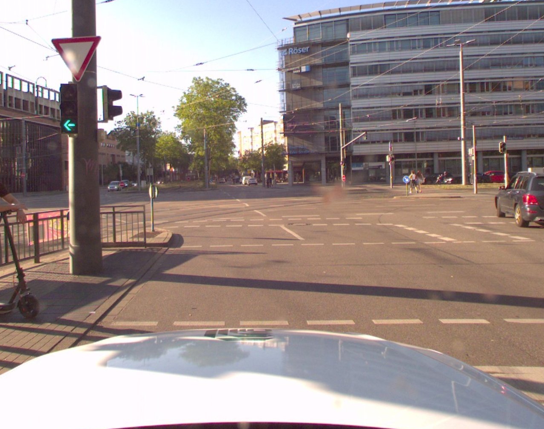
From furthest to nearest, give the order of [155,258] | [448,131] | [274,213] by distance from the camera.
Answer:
1. [448,131]
2. [274,213]
3. [155,258]

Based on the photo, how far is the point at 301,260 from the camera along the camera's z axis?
788 centimetres

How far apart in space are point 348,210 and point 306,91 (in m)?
47.6

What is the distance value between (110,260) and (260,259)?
288 cm

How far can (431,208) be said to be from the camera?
18.9 meters

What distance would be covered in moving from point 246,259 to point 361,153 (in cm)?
5477

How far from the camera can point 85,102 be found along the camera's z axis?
650 cm

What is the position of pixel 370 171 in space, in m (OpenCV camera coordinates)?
(14.28, -6.37, 62.41)

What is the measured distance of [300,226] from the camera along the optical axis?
13.2 m

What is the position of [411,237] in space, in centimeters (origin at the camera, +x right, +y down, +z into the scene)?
(346, 53, 1094)

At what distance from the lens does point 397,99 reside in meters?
59.0

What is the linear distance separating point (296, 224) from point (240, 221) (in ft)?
7.02

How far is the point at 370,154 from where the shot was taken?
197 feet

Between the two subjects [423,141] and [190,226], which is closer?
[190,226]

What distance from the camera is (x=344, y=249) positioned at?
8.99 meters

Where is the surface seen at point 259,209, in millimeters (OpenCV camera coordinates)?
(-708, -296, 20669)

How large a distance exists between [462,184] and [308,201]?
2449 cm

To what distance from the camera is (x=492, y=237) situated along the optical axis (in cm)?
1077

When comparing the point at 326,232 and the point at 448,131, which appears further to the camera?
the point at 448,131

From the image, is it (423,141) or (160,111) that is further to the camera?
(423,141)

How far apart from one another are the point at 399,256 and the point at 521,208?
6.65 meters

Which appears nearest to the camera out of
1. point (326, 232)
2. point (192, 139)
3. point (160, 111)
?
point (326, 232)

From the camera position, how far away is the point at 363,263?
7.58 meters
